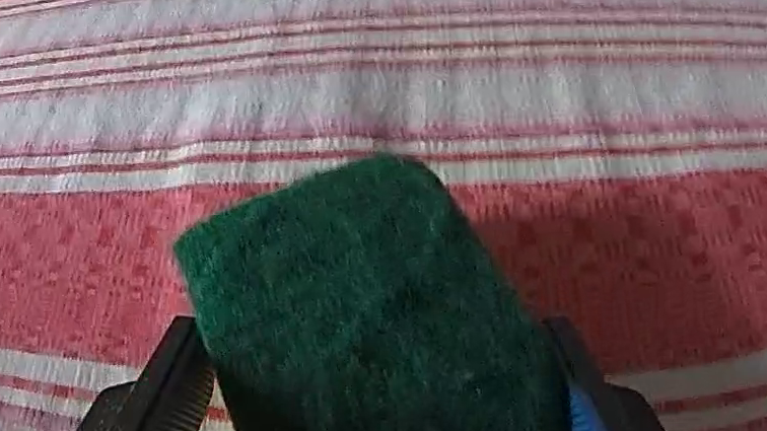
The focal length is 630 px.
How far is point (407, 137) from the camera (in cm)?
15.9
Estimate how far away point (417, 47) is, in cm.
18.1
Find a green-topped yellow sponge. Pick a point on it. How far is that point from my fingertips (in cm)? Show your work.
Where the fingertips would meet: at (374, 336), depth ≈ 12.9 cm
Green-topped yellow sponge: at (386, 372), depth ≈ 9.8 cm
Forward = object depth - fingertip depth = 9.8 - 12.9 = -3.1 cm
Right of the fingertips ≈ 0.2 cm
Down from the fingertips ≈ -0.2 cm
Total distance = sqrt(forward^2 + right^2 + down^2) = sqrt((-3.1)^2 + 0.2^2 + (-0.2)^2) = 3.1 cm
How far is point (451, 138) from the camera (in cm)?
15.7
